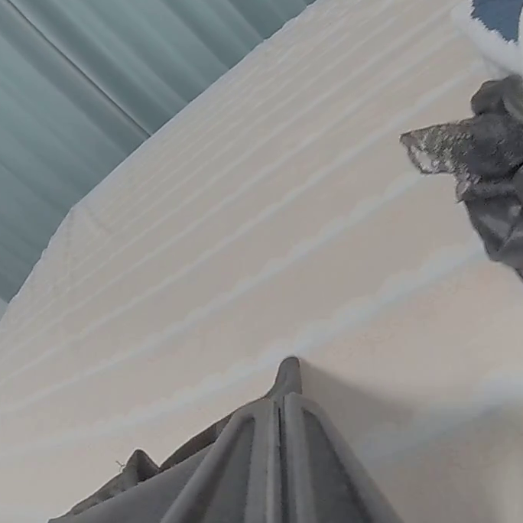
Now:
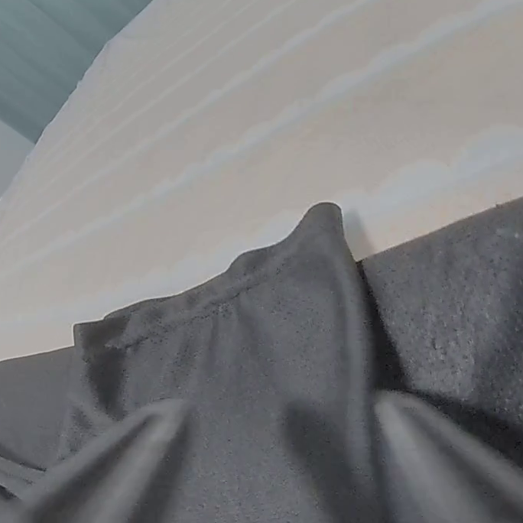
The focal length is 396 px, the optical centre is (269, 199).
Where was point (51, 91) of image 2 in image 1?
[15, 245]
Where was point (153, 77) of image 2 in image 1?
[118, 310]
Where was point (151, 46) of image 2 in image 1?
[113, 249]
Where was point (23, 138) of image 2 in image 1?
out of view
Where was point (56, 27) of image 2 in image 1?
[20, 184]
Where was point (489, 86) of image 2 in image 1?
out of view
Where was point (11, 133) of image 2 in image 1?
out of view
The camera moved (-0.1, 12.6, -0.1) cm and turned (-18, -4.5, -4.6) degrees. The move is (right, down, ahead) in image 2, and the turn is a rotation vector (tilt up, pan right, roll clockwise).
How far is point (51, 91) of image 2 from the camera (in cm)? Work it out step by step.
Same point in image 1: (15, 245)
Lens distortion: too large to triangulate
Depth by eye ≈ 199.8 cm
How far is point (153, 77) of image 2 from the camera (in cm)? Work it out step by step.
Same point in image 1: (118, 310)
Lens distortion: too large to triangulate
Depth by eye ≈ 47.7 cm
